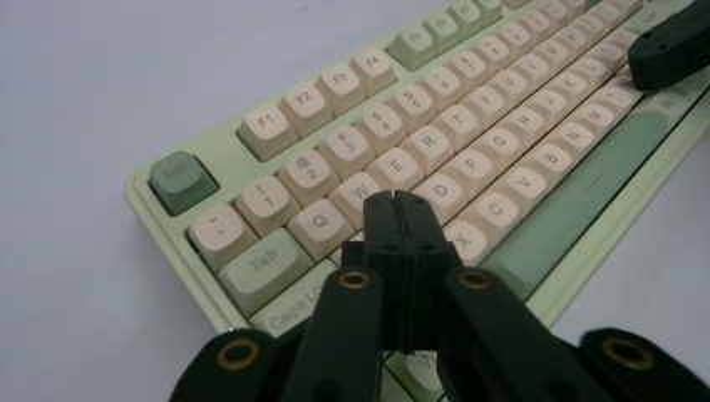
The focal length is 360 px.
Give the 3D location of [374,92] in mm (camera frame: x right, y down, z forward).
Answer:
(9, -49, 165)

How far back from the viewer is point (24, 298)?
14.1cm

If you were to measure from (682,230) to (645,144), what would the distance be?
0.05 meters

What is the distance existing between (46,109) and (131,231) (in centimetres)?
10.1

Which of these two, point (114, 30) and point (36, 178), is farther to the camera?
point (114, 30)

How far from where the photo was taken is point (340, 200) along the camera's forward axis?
13.3 cm

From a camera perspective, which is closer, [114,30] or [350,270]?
[350,270]

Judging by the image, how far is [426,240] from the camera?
3.06 inches

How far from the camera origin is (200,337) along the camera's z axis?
5.33 inches

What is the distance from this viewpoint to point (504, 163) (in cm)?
14.8

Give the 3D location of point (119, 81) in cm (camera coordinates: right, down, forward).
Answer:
(-13.6, -6.9, 20.8)

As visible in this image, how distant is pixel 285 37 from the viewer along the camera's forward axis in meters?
0.23

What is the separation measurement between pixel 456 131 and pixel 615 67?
0.11m

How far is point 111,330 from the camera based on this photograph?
13.5 cm

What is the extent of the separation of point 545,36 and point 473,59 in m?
0.05

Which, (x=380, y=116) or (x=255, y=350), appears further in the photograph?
(x=380, y=116)

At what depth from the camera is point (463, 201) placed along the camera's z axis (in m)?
0.14

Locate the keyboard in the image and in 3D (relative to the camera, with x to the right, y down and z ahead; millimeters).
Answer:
[469,124], at (49, -33, 156)
